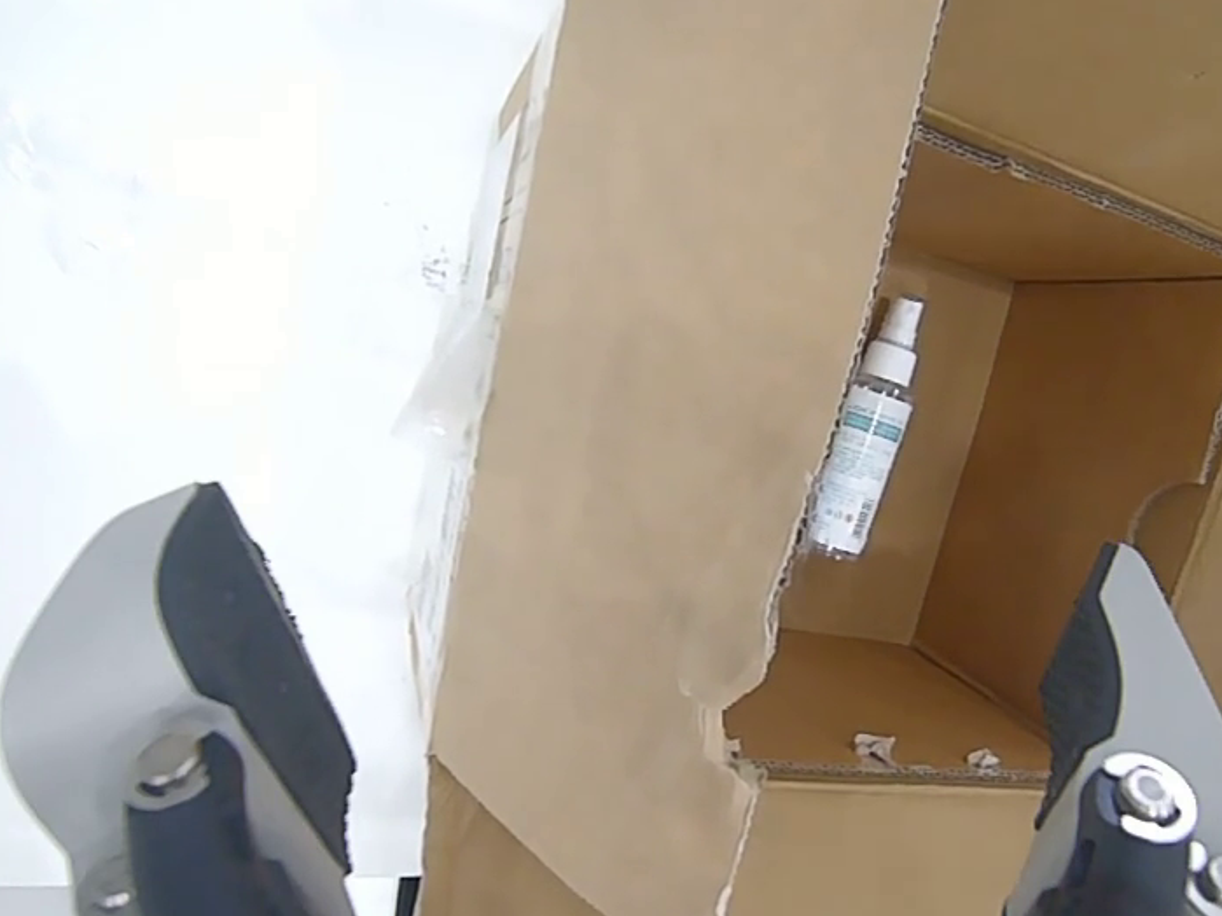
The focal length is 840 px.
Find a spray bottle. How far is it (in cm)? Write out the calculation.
Position in the image: (869, 429)
Endpoints: (830, 556), (912, 298)
Span in pixels = √((912 - 830)² + (556 - 298)²) = 271 px
Physical span ≈ 14.0 cm
Distance = focal length × physical span / span in pixels = 840 × 14.0 / 271 = 43.4 cm
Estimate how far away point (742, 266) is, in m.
0.173
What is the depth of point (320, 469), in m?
0.382
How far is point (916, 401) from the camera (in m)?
0.481
